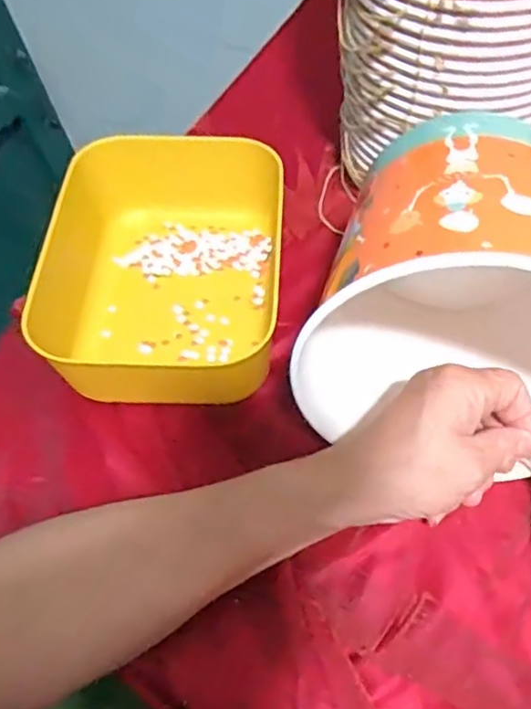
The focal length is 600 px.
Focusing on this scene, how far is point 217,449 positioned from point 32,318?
0.420ft

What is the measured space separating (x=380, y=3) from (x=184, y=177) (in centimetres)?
16.9

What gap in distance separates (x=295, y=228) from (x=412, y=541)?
25.4 cm

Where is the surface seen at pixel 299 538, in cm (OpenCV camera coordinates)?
(1.7, 9.0, 28.6)

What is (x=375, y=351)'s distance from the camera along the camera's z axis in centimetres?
36.3

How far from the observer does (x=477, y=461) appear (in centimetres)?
27.7

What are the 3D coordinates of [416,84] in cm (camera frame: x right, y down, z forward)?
(9.4, -16.2, 38.8)

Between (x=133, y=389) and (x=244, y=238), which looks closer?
(x=133, y=389)

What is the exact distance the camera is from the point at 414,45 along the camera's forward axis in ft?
1.216

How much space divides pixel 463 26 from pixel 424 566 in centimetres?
29.7

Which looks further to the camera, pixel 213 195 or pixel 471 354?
pixel 213 195

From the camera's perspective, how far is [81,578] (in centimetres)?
27.1

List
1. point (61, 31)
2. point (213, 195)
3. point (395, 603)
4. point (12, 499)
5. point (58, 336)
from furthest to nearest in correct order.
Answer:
point (61, 31) → point (213, 195) → point (58, 336) → point (12, 499) → point (395, 603)

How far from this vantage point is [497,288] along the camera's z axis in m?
0.368

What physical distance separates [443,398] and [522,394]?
58mm

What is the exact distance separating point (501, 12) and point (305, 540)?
30.9 centimetres

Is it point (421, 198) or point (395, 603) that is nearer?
point (421, 198)

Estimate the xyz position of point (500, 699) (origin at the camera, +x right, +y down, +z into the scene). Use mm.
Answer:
(117, 172, 267)

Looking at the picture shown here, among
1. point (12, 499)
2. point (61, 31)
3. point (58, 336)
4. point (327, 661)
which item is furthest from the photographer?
point (61, 31)

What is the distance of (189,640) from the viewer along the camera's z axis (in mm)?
308

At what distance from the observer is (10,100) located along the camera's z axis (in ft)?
4.499

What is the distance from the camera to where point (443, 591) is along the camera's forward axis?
0.304m

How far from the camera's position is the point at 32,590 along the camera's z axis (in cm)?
26.9
